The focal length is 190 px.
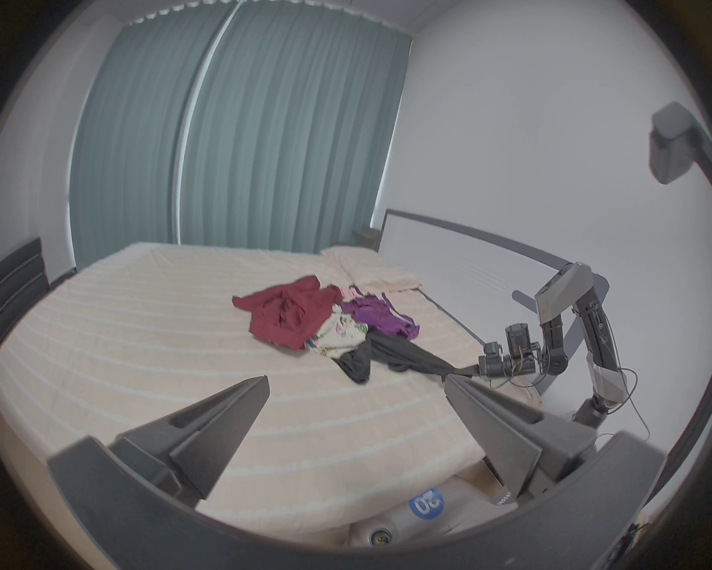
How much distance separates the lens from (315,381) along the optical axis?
44.4 centimetres

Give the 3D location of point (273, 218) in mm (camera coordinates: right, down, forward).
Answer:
(-711, -577, 1544)

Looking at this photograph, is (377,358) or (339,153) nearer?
(377,358)

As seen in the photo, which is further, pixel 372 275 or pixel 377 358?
pixel 372 275

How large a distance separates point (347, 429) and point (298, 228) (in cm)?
162.7

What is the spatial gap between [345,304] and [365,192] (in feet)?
4.65

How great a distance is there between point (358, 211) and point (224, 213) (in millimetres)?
1219

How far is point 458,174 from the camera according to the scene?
2.861ft

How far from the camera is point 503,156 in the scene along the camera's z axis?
0.62m

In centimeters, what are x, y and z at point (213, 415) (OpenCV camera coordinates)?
(-5.0, 4.6, 5.0)

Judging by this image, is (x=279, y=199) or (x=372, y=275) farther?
(x=279, y=199)

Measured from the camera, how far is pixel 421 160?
1.16 metres

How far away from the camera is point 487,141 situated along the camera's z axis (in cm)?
68.6

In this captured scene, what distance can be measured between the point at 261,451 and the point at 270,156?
5.877ft

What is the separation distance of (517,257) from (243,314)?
40.63 inches

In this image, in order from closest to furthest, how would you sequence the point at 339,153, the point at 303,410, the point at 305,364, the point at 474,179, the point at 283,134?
the point at 303,410
the point at 305,364
the point at 474,179
the point at 283,134
the point at 339,153

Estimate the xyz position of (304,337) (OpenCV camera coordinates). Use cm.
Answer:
(-13.6, 14.2, 50.1)

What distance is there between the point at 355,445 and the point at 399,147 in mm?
1899

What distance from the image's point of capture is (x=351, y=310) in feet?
2.19

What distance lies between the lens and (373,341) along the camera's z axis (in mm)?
585

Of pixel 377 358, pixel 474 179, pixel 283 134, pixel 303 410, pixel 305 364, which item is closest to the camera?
pixel 303 410

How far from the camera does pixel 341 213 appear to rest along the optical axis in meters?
1.78

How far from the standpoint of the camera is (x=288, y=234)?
1649mm
